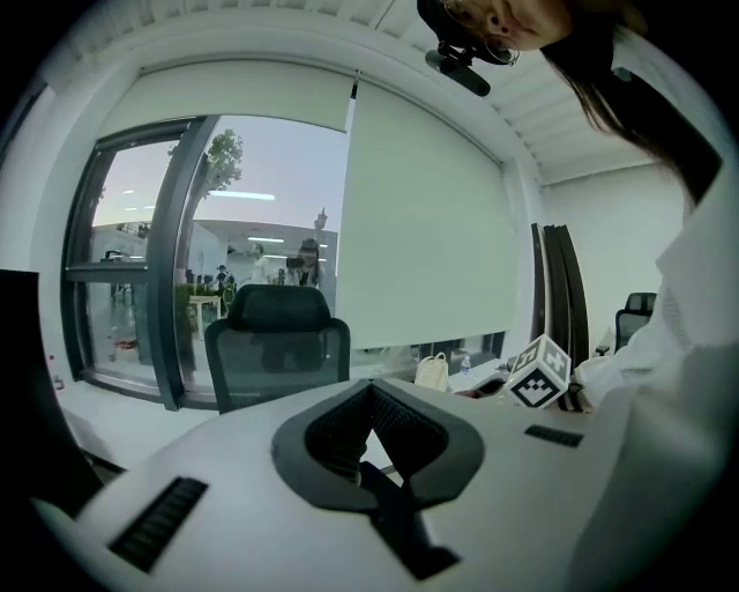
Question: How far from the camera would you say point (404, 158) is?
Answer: Approx. 0.907m

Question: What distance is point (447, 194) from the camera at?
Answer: Approx. 1.050m

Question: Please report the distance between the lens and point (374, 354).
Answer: Approx. 1.322m

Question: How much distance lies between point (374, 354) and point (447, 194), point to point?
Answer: Approx. 1.291m

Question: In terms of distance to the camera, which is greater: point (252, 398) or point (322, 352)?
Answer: Point (322, 352)

